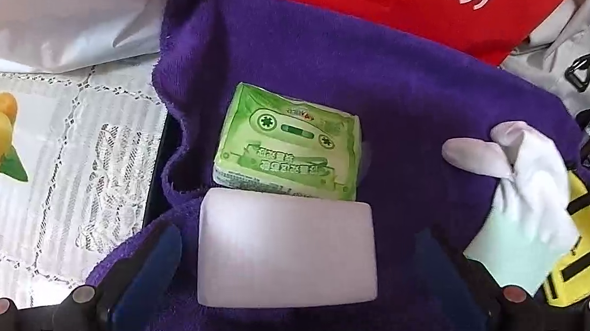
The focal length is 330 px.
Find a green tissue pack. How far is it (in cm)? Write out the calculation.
Position in the image: (278, 145)
Endpoints: (221, 131), (357, 166)
Size in pixels = sqrt((357 - 221)^2 + (166 - 131)^2) = 140 px
Real size ≈ 7.3 cm
Distance = focal length * real size / size in pixels = 330 * 7.3 / 140 = 17.2 cm
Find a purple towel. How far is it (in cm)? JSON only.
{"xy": [412, 92], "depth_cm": 23.4}
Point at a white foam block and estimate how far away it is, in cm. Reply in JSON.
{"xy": [270, 251], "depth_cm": 12.6}
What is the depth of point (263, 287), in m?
0.117
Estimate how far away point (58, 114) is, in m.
0.170
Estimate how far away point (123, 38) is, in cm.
17.0
